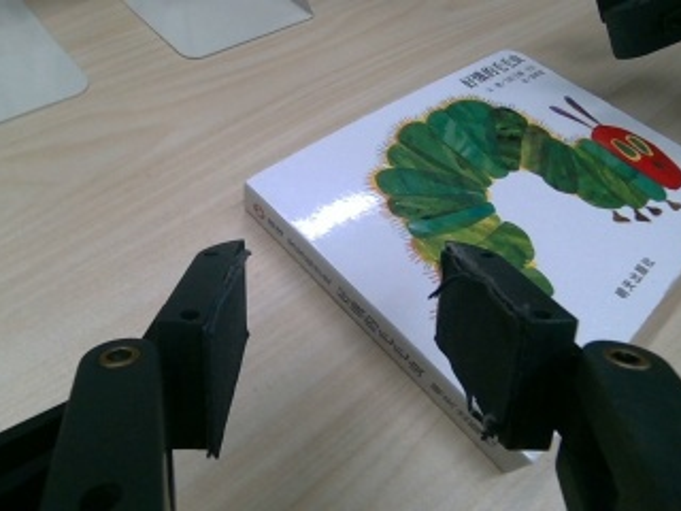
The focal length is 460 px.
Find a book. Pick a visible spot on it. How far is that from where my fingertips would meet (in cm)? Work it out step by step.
Where the fingertips would meet: at (346, 286), depth ≈ 11.4 cm
Book: at (499, 165), depth ≈ 19.2 cm
Ahead = object depth - fingertip depth = 19.2 - 11.4 = 7.8 cm
Right of the fingertips ≈ 7.0 cm
Down from the fingertips ≈ -4.5 cm
Straight-line distance = √(ahead² + right² + down²) = √(7.8² + 7.0² + (-4.5)²) = 11.4 cm
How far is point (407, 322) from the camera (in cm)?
14.7
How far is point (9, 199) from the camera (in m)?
0.180
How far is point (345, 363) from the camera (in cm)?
15.4
